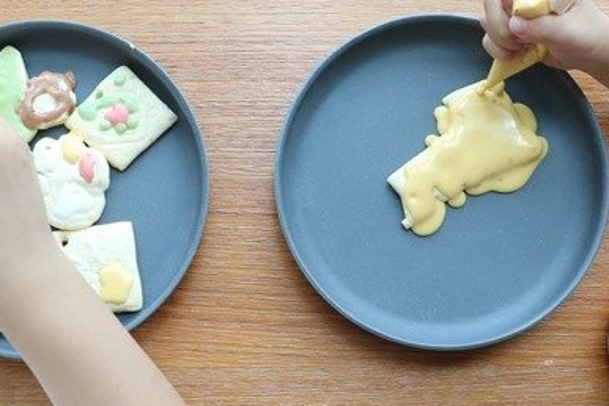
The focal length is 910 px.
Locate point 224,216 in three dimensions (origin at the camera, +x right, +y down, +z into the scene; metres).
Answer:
(-0.07, 0.01, 0.80)

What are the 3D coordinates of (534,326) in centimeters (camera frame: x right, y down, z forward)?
(20, 11, 79)

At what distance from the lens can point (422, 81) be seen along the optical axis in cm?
84

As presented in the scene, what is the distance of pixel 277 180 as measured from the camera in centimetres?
79

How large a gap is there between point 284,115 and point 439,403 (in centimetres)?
29

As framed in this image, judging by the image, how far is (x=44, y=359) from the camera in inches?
27.3

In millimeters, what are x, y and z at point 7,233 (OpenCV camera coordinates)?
(-225, 23, 681)

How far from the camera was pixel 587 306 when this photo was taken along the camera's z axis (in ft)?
2.66

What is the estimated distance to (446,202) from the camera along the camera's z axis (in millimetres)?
818

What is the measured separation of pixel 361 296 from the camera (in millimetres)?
805

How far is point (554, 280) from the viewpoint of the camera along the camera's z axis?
816 mm

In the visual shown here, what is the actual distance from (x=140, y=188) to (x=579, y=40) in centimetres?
40

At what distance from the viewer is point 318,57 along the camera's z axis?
83 centimetres

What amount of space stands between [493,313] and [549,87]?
22 centimetres

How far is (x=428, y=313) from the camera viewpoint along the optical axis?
808 mm

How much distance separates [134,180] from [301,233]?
156 millimetres

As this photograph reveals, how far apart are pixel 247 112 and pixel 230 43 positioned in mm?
66

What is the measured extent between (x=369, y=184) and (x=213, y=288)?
0.17m
